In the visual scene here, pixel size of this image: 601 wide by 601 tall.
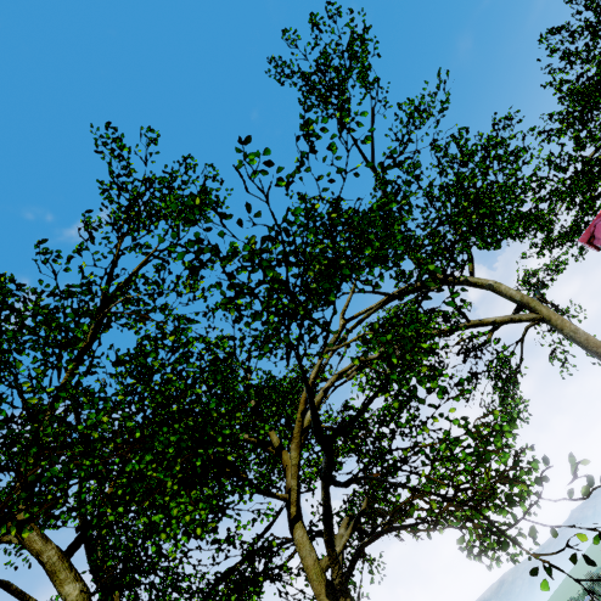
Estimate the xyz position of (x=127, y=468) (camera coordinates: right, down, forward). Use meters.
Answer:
(-2.84, 2.80, 6.89)

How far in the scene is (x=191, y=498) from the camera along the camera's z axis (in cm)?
908

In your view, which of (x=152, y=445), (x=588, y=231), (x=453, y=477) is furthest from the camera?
(x=453, y=477)

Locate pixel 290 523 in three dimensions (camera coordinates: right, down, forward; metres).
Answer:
(-0.19, 5.68, 10.17)

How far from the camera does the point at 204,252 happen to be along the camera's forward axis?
5.12 meters

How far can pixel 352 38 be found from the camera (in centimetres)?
2414

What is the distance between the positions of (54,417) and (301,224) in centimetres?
499

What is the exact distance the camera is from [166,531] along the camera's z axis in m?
8.11

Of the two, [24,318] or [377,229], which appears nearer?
[377,229]

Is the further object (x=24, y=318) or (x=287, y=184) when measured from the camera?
(x=24, y=318)

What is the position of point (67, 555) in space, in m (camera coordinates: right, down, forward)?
(-4.91, 5.43, 8.98)

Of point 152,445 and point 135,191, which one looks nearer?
point 152,445

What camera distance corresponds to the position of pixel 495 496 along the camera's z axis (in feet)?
17.8

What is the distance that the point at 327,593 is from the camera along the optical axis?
892cm

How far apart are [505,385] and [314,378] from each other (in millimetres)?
19496

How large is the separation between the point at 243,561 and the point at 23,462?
9286 mm

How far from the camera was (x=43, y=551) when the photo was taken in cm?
887

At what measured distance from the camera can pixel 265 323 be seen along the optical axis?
19.6 feet

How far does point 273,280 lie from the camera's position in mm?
5287

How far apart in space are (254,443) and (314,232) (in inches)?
350

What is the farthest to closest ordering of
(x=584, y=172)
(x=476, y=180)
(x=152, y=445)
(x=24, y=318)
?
1. (x=584, y=172)
2. (x=476, y=180)
3. (x=24, y=318)
4. (x=152, y=445)

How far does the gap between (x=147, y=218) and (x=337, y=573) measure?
36.2 feet

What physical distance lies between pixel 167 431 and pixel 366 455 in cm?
800
